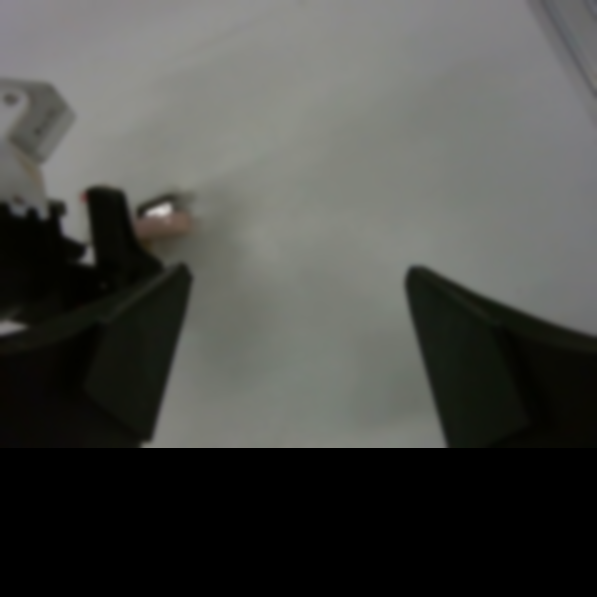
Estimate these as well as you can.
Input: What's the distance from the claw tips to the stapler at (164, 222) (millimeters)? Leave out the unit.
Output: 202
